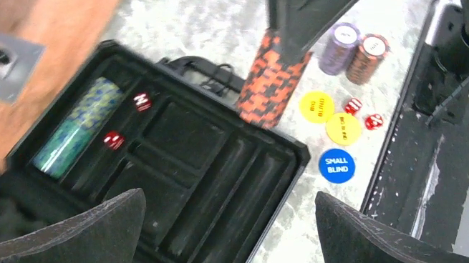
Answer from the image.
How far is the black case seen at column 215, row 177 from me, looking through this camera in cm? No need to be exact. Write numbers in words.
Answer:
Forty-one centimetres
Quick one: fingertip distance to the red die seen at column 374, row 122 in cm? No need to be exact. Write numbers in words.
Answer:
Thirty-four centimetres
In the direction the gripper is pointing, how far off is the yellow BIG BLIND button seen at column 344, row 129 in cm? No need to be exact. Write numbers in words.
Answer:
Twenty-three centimetres
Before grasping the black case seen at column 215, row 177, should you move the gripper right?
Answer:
No
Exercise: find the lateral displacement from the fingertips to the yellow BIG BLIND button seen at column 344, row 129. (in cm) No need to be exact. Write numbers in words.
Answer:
Right by fifteen centimetres
